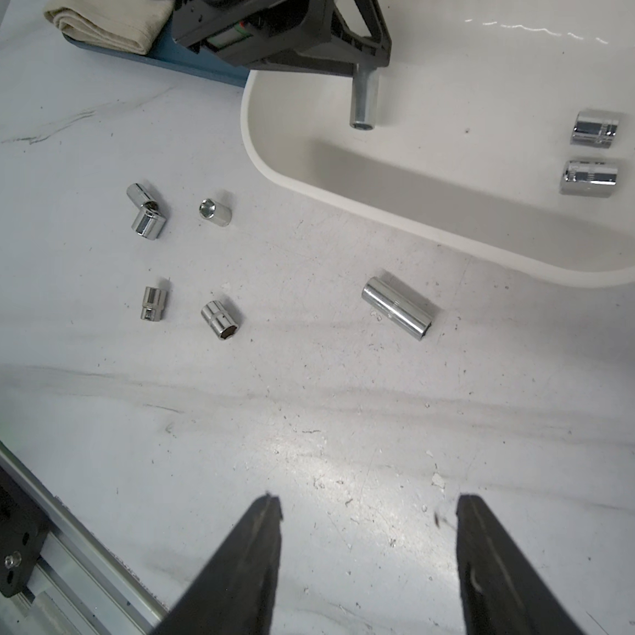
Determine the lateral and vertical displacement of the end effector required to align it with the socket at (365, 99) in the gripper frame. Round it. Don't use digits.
Left by zero inches; up by four inches

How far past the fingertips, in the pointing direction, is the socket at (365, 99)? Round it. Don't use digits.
Eight inches

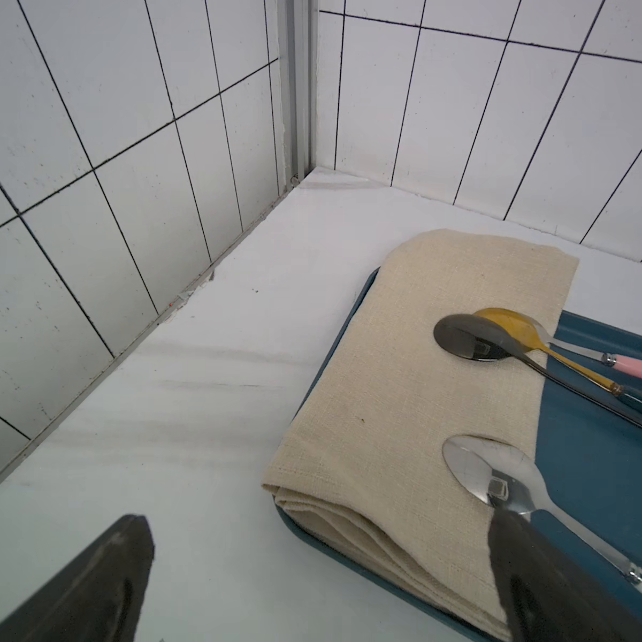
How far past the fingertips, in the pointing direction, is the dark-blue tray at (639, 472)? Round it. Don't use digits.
Four inches

